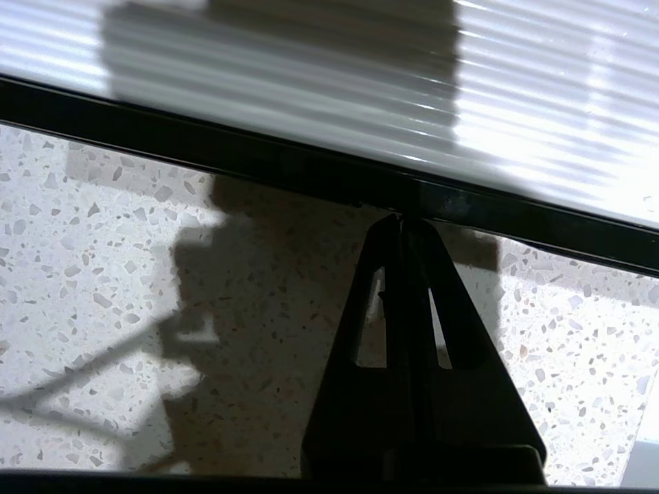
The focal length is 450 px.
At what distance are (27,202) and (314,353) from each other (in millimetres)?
115

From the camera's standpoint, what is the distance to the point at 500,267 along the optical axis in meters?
0.17

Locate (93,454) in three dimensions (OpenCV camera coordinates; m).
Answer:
(-0.091, 0.081, 0.179)

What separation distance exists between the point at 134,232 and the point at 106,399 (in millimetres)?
66

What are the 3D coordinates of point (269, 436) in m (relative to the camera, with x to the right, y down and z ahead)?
(-0.023, 0.074, 0.176)

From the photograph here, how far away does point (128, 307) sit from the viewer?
0.559 feet

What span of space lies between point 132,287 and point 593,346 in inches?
7.09

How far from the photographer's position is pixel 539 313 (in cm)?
17.0

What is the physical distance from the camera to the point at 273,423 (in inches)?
6.91

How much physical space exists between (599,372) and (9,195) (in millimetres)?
232

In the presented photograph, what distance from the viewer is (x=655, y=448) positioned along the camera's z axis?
0.18m

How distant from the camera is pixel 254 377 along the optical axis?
0.17 meters

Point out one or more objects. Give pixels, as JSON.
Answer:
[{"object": "box", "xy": [309, 167]}]

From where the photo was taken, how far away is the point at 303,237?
166 mm

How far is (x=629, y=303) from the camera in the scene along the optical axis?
169 millimetres
